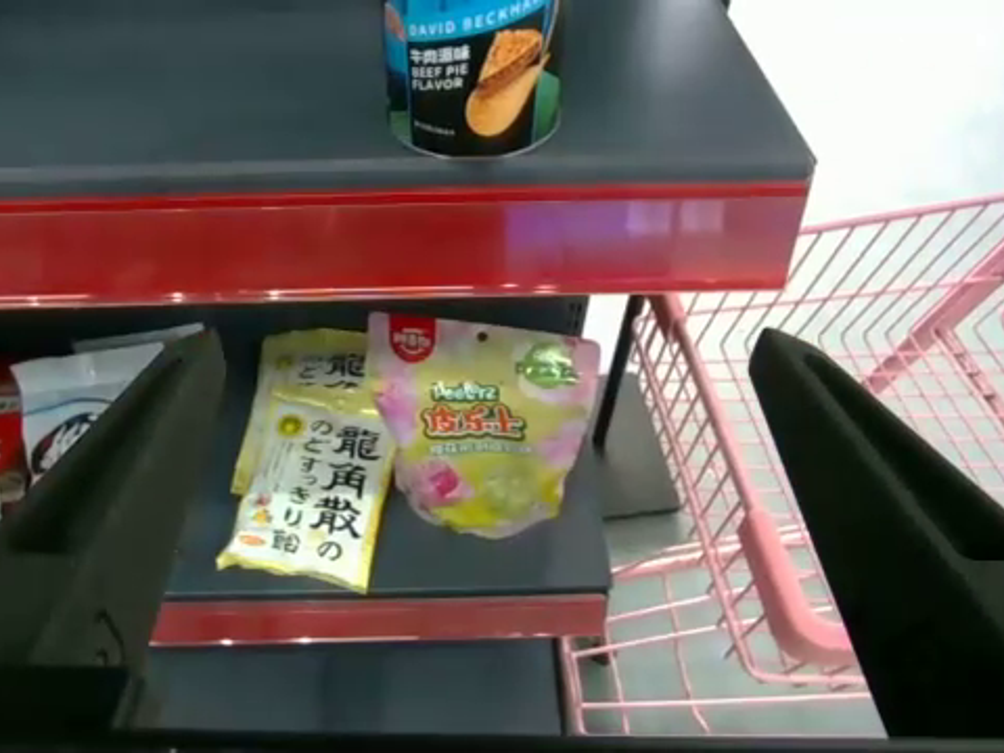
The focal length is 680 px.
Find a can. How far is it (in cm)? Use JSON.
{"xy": [471, 49], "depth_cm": 22.4}
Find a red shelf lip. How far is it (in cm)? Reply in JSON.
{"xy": [471, 618], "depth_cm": 60.0}
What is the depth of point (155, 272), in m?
0.29
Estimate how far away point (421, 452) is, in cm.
56.4
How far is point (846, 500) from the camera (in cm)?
9.7
